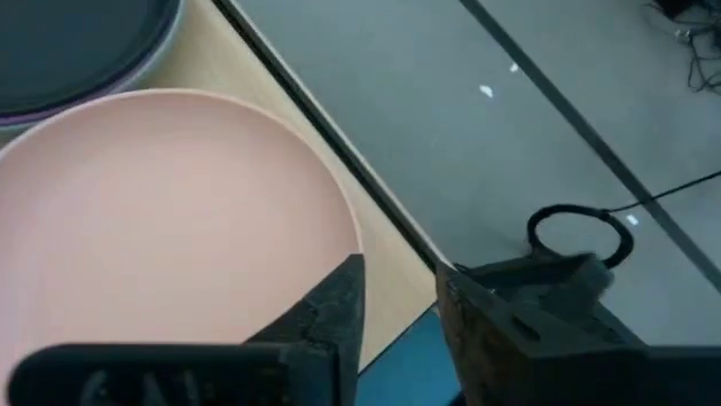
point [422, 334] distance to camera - 0.27 m
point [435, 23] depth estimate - 1.44 m
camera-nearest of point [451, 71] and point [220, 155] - point [220, 155]
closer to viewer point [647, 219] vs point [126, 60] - point [126, 60]
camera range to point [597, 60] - 1.53 m
